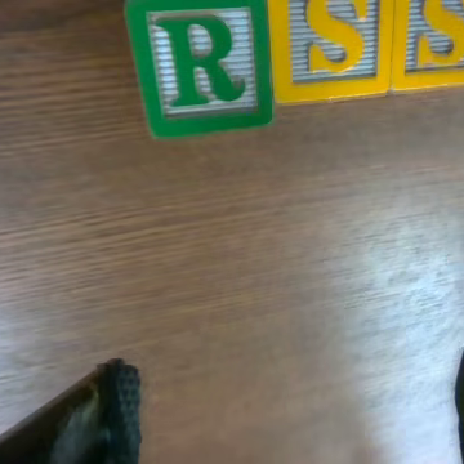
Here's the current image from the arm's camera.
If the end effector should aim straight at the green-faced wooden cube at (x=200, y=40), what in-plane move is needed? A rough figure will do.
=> Shift it 0.02 meters left and 0.07 meters up.
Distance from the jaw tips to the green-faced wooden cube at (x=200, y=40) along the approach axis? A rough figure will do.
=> Around 0.03 meters to go.
